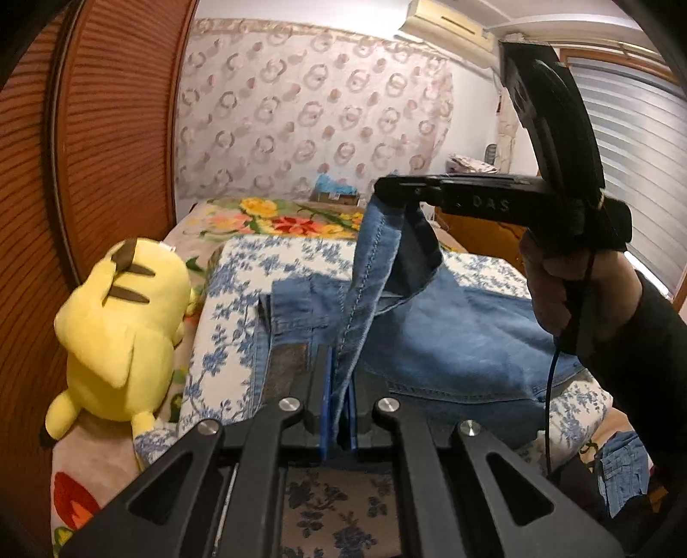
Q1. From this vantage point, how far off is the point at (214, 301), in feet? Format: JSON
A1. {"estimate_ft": 1.0}

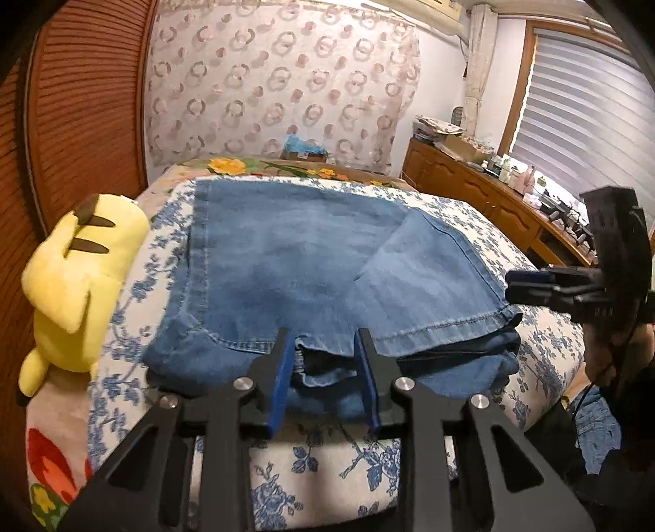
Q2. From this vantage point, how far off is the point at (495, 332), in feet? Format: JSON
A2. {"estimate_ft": 0.5}

